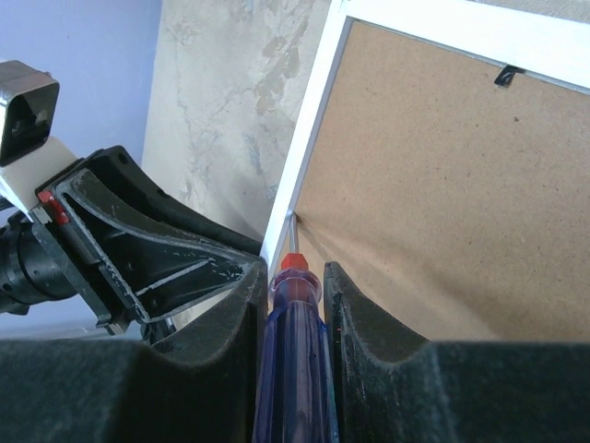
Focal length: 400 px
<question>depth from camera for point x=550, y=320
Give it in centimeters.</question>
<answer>12.3 centimeters</answer>
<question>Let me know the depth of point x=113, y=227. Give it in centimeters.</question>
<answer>23.1 centimeters</answer>
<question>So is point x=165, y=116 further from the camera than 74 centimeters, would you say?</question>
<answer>No</answer>
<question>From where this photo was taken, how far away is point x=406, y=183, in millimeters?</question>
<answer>171 millimeters</answer>
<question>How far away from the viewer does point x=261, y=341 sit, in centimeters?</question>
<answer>11.1 centimeters</answer>
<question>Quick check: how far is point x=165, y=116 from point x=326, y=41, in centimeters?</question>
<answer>30.8 centimeters</answer>
